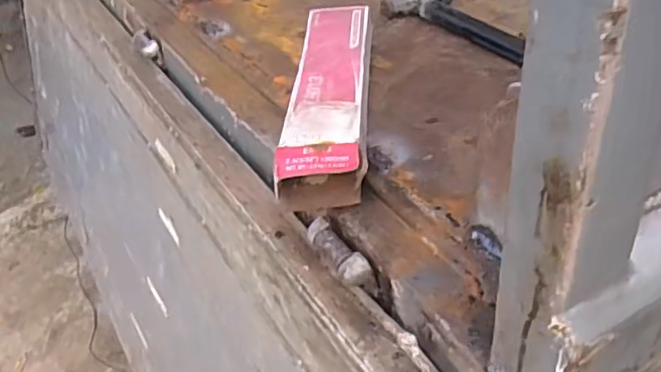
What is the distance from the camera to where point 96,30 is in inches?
40.69

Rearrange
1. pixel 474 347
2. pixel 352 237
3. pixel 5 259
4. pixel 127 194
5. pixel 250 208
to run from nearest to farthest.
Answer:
pixel 474 347 < pixel 352 237 < pixel 250 208 < pixel 127 194 < pixel 5 259

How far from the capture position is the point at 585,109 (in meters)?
0.237

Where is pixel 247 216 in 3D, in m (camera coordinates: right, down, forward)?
(-0.085, 0.031, 0.616)

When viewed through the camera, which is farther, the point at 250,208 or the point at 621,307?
the point at 250,208

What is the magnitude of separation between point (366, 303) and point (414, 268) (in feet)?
0.212

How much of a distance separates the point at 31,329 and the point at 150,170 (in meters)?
1.322

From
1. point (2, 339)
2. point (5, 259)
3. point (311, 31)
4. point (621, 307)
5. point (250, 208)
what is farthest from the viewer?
point (5, 259)

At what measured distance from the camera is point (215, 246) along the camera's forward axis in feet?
2.360

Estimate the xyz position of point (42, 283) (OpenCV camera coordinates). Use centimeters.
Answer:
(-98.0, 33.1, 205.2)

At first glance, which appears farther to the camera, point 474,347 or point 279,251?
point 279,251

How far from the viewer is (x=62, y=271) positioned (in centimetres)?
207.2

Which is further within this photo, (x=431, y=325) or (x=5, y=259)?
(x=5, y=259)

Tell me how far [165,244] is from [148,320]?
0.290 metres

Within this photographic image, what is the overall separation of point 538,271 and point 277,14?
2.189ft

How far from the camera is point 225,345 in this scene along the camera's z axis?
76.2cm

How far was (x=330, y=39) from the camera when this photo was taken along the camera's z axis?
0.680m

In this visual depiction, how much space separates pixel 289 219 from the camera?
61.0cm

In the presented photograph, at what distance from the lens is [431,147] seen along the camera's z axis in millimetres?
565

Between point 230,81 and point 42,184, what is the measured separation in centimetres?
195.5

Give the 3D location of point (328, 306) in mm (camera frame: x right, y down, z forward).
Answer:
(-1, 102, 511)

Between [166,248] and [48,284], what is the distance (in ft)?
4.381

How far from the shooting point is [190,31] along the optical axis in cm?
87.0
